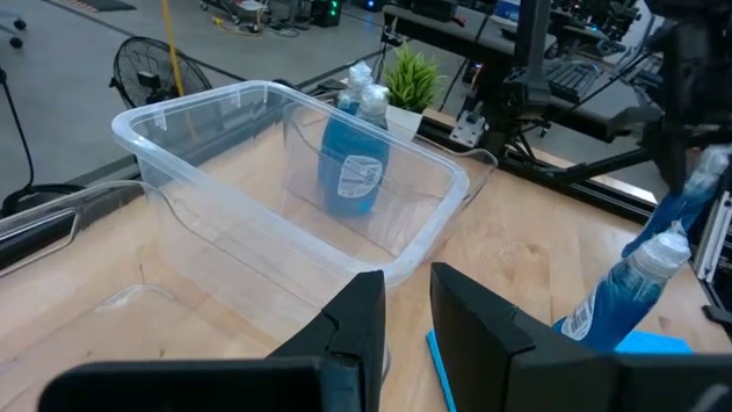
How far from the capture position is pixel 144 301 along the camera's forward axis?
33.3 cm

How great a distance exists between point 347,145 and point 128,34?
3.790 metres

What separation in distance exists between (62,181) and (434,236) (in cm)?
210.1

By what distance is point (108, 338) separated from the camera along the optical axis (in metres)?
0.299

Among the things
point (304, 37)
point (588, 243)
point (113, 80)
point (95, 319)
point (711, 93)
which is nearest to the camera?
point (95, 319)

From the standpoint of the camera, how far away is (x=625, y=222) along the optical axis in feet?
2.189

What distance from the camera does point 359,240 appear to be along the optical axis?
46.6cm

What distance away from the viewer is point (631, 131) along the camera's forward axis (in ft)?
1.474

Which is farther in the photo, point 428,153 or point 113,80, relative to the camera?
point 113,80

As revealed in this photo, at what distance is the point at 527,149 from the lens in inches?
29.19

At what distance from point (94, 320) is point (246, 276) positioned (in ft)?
0.442

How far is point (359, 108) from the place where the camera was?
1.449 ft

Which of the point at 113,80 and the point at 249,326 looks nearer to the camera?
the point at 249,326

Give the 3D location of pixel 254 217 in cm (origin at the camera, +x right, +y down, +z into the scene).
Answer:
(-7.0, 0.7, 23.7)

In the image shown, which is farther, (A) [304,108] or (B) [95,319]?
(A) [304,108]

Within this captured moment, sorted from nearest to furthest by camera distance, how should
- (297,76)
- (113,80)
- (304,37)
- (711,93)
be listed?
(711,93) < (113,80) < (297,76) < (304,37)

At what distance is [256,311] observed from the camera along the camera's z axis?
32.4 cm

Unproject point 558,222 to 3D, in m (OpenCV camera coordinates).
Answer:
(0.317, 0.027, 0.613)

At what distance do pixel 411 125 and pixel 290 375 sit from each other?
66.6 cm

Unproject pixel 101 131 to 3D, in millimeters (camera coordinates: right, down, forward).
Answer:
(-1497, -420, 2118)

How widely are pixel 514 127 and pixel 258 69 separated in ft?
10.183

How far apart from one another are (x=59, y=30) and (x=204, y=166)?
383.5 cm

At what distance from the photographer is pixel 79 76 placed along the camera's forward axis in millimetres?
2567
